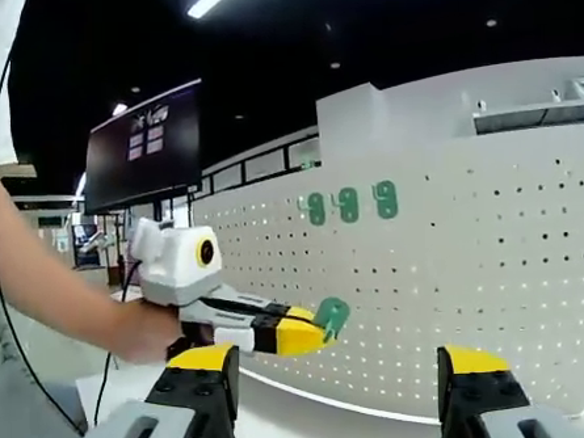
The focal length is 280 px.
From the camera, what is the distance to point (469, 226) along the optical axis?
0.254 m

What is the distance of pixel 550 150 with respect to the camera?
0.187 metres

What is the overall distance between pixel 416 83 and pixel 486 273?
2968mm

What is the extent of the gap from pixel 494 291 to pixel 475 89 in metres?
2.813

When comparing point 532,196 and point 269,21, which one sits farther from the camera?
point 269,21

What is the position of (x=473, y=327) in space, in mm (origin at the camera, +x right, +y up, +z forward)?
(200, -125, 248)

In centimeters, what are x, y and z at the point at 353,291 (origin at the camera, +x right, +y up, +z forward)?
(7.9, -9.6, 34.8)

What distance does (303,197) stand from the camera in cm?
39.5

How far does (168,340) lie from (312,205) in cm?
25.5

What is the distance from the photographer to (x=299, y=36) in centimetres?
226.6

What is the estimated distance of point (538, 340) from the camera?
7.62 inches

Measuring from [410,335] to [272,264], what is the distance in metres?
0.237

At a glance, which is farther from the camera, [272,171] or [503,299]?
[272,171]

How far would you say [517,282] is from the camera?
217mm

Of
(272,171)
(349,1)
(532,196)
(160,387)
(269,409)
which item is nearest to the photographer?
(160,387)

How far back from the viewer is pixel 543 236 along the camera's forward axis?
19.8 centimetres

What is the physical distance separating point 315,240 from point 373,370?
7.96 inches

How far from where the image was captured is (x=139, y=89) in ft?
8.149

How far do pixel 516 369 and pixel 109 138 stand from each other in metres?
1.232

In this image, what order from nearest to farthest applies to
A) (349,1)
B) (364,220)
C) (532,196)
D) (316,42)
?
(532,196), (364,220), (349,1), (316,42)

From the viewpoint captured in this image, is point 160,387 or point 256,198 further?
point 256,198

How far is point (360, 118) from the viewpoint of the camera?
2857mm

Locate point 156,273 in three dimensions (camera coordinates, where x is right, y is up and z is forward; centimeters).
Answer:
(-11.9, -4.6, 21.8)
